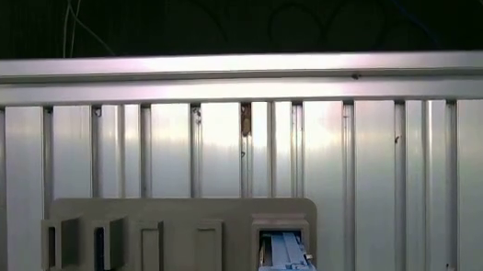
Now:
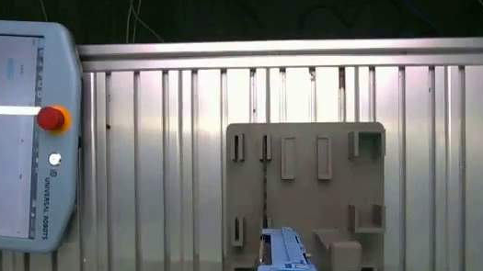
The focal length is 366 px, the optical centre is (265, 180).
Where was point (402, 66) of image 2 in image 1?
[349, 100]
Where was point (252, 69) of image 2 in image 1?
[98, 105]
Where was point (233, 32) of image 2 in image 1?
[188, 36]
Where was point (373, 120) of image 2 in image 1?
[297, 194]
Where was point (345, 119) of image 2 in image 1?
[249, 191]
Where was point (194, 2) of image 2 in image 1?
[143, 0]
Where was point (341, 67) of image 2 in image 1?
[246, 102]
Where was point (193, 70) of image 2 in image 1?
[1, 107]
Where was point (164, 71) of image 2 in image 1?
out of view
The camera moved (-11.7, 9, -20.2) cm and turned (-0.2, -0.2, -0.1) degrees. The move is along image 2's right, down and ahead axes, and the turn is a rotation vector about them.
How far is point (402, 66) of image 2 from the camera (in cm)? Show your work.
Same point in image 1: (349, 100)
Lens distortion: small
Without the rotation = (349, 100) rotated by (0.2, 0.2, 0.1) degrees = (351, 99)
Parallax in x = 351 − 402 = -51 px
Pixels from centre = 351 − 265 = 86 px
Depth = (focal length × move right − pixels from centre × move ahead) ÷ parallax = (366 × (-11.7) − 86 × (-20.2)) ÷ (-51) = (-4282.2 − (-1737.2)) ÷ (-51) = -2545 ÷ (-51) = 49.9 cm
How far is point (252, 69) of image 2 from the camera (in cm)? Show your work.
Same point in image 1: (98, 105)
Lens distortion: small
Without the rotation = (98, 105) rotated by (0.2, 0.2, 0.1) degrees = (100, 103)
Parallax in x = 100 − 252 = -152 px
Pixels from centre = 100 − 265 = -165 px
Depth = (focal length × move right − pixels from centre × move ahead) ÷ parallax = (366 × (-11.7) − (-165) × (-20.2)) ÷ (-152) = (-4282.2 − 3333) ÷ (-152) = -7615.2 ÷ (-152) = 50.1 cm
